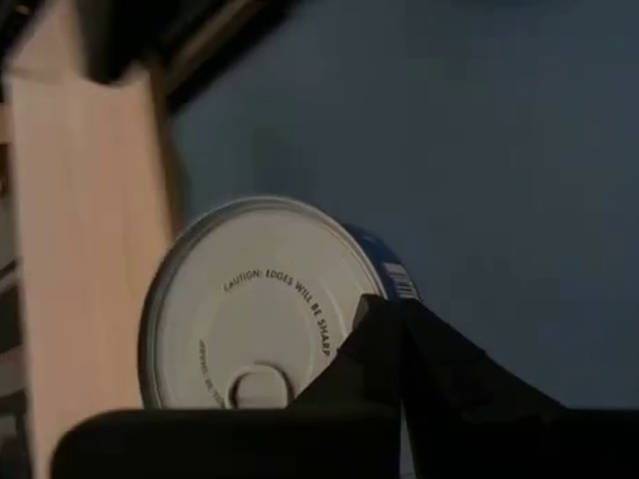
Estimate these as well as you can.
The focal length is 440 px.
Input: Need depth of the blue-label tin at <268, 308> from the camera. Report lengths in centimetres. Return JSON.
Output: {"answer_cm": 12.7}
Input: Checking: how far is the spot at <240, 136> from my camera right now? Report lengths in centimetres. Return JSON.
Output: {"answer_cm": 41.4}
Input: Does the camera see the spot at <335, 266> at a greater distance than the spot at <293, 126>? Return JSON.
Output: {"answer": false}
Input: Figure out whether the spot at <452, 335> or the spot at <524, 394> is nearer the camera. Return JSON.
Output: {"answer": "spot at <524, 394>"}
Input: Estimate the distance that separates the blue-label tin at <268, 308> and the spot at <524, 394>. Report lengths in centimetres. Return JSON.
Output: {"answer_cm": 8.0}
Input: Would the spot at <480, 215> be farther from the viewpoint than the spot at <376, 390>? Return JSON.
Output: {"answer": true}
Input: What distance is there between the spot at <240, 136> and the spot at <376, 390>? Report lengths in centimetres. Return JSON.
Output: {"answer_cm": 37.9}
